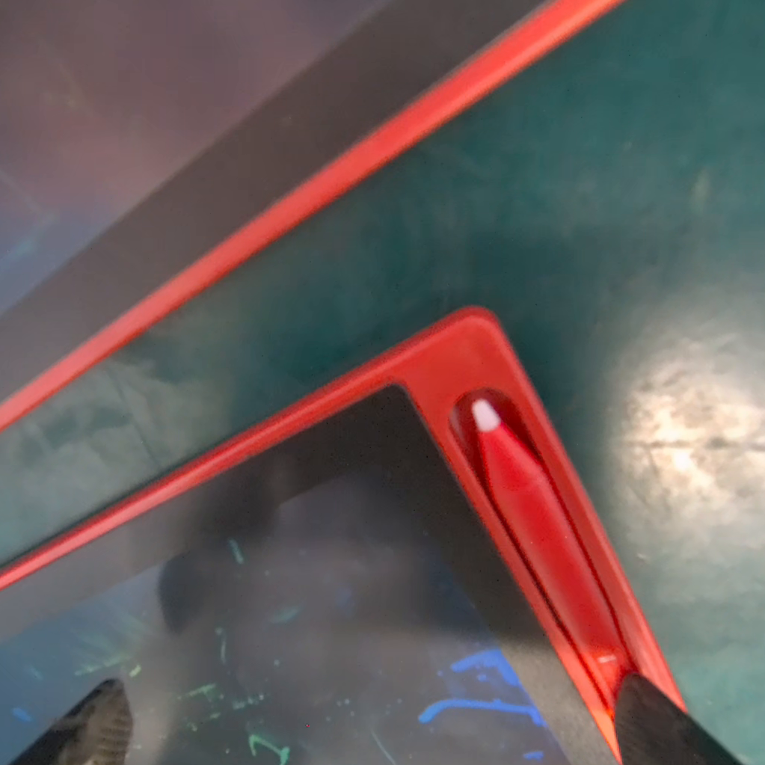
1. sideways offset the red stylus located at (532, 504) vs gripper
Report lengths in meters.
right 0.025 m
